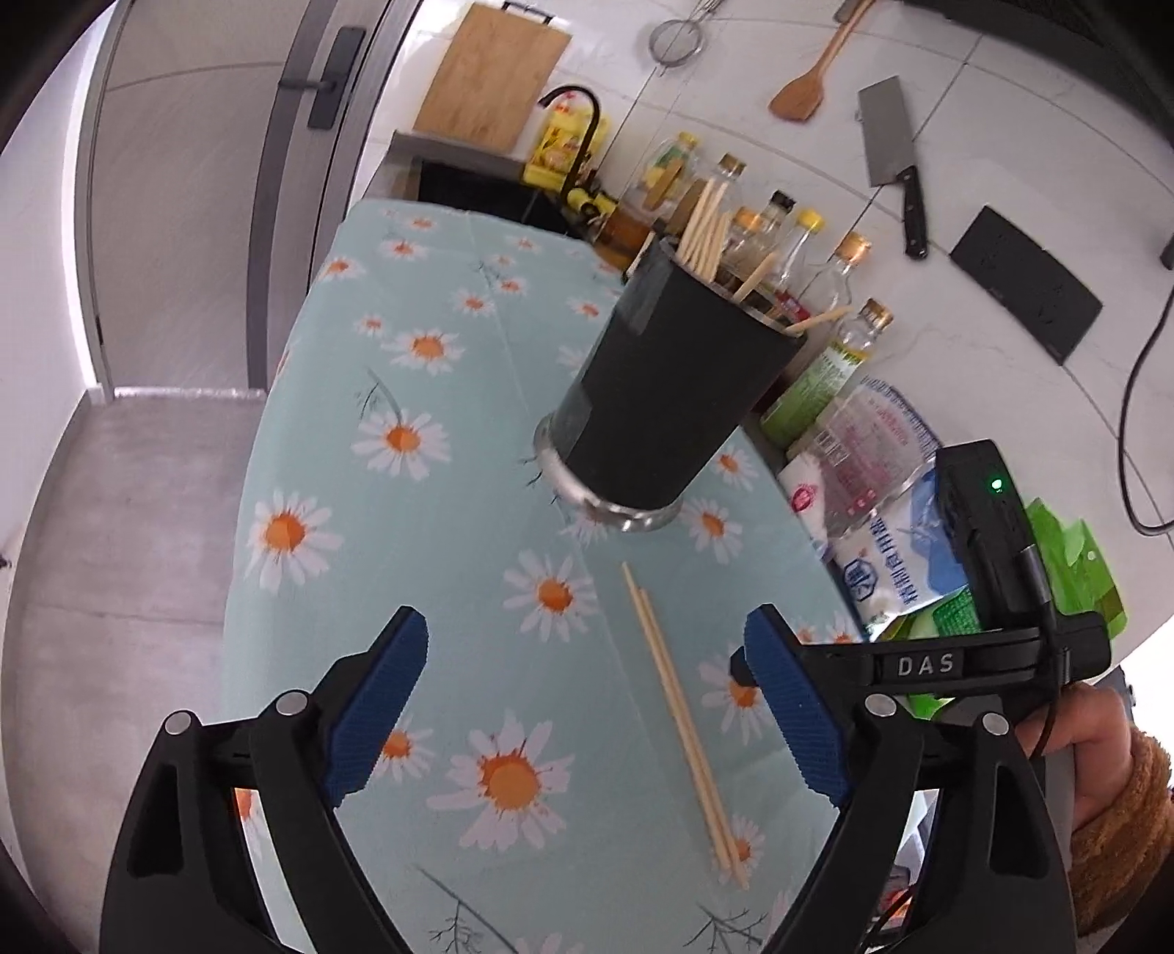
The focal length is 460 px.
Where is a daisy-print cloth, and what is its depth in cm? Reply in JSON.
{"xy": [527, 809], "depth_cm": 16.2}
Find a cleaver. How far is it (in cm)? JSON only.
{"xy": [890, 160], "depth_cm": 35.2}
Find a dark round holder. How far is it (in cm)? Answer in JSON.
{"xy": [682, 362], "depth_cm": 22.5}
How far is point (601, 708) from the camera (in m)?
0.21
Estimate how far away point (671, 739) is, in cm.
21.4
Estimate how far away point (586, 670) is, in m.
0.22
